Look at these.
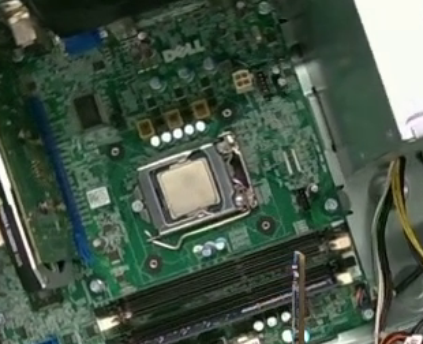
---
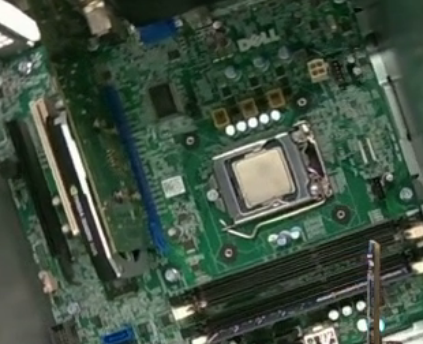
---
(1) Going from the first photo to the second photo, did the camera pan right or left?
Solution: left
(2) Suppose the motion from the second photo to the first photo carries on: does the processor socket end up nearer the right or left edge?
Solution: left
